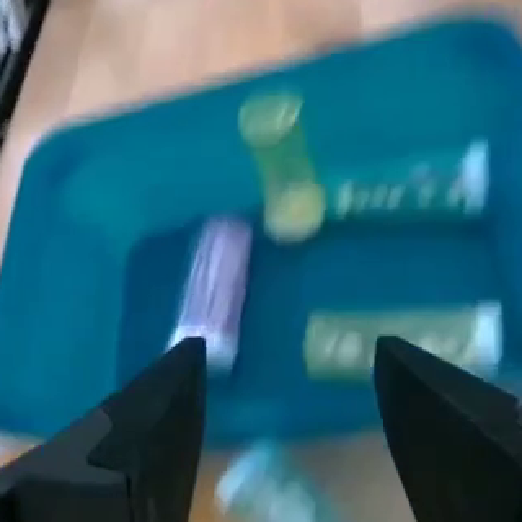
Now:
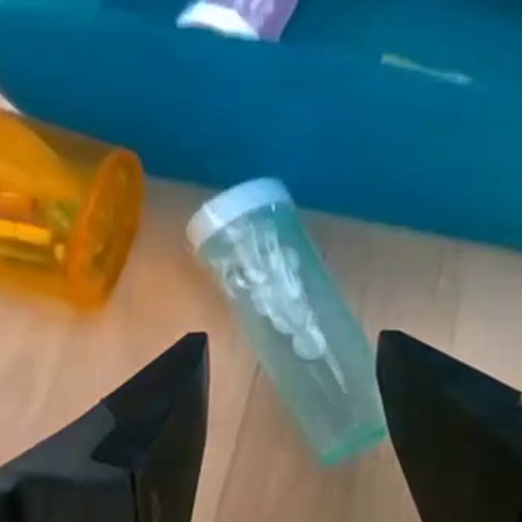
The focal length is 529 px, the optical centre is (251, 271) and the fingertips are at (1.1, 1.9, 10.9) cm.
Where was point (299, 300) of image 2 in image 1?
out of view
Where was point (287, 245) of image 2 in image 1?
[288, 481]
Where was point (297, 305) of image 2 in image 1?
out of view
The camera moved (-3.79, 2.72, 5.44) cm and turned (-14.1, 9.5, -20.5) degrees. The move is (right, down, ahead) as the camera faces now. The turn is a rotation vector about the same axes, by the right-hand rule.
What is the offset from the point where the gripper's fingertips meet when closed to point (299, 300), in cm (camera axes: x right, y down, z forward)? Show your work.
Match in image 1: out of view, so can't triangulate
Estimated depth ≈ 12.1 cm
Right of the camera = (x - centre x) * depth / focal length = (299 - 251) * 12.1 / 529 = 1.1 cm
Down from the camera = (y - centre y) * depth / focal length = (300 - 271) * 12.1 / 529 = 0.7 cm
Offset = (right, down, depth) - fingertips = (1.1, 0.7, 12.1) - (1.1, 1.9, 10.9) = (0.0, -1.2, 1.2) cm
Would closing now pinch that exact spot? no
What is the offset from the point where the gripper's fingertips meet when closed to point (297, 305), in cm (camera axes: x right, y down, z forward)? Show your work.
Match in image 1: out of view, so can't triangulate
Estimated depth ≈ 12.1 cm
Right of the camera = (x - centre x) * depth / focal length = (297 - 251) * 12.1 / 529 = 1.1 cm
Down from the camera = (y - centre y) * depth / focal length = (305 - 271) * 12.1 / 529 = 0.8 cm
Offset = (right, down, depth) - fingertips = (1.1, 0.8, 12.1) - (1.1, 1.9, 10.9) = (0.0, -1.1, 1.2) cm
Would closing now pinch that exact spot? maybe
